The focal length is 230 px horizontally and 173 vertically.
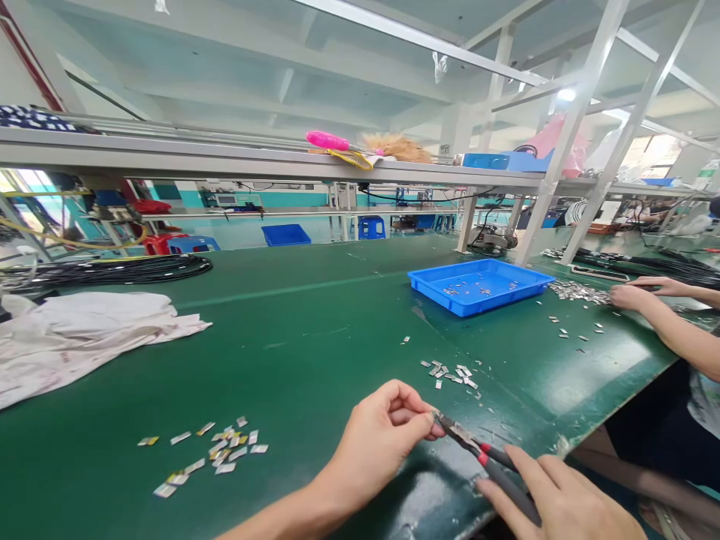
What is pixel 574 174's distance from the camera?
0.66m

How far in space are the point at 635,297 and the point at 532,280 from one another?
0.783 ft

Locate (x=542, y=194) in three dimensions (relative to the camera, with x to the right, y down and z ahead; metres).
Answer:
(0.570, -0.312, 0.635)

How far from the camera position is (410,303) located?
23.69 inches

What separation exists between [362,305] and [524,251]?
0.63 meters

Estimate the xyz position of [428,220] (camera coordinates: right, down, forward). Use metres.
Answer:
(1.501, -1.407, 4.833)

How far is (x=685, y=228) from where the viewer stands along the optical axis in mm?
1388

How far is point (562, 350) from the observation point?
1.261 feet

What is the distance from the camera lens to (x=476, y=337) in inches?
17.45

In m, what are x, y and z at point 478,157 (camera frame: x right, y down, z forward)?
(0.340, -0.425, 0.610)

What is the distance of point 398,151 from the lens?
50.5cm

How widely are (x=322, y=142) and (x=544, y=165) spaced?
2.386 ft

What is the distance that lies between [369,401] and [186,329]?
0.46m

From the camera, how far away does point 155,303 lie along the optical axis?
0.57 meters

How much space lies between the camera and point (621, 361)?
34.3 cm

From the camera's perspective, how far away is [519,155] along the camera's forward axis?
674 mm

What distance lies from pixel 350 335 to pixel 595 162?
3.914 ft
